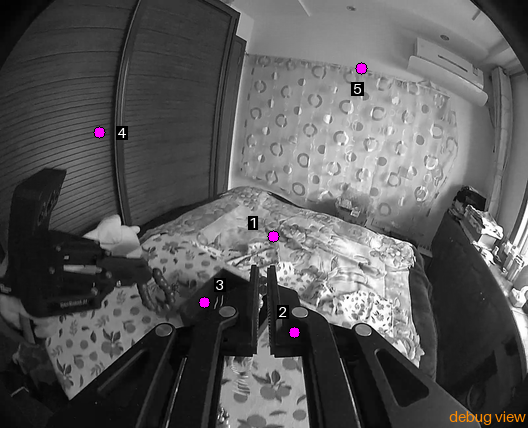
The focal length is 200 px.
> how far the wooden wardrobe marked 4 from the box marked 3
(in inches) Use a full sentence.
The distance of the wooden wardrobe marked 4 from the box marked 3 is about 33.2 in.
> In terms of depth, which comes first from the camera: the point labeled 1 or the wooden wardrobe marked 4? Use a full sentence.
Between the point labeled 1 and the wooden wardrobe marked 4, the lens is nearest to the wooden wardrobe marked 4.
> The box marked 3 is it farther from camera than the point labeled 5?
No.
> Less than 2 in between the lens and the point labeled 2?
No.
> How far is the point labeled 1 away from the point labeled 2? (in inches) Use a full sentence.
The actual distance between the point labeled 1 and the point labeled 2 is close to 41.5 in.
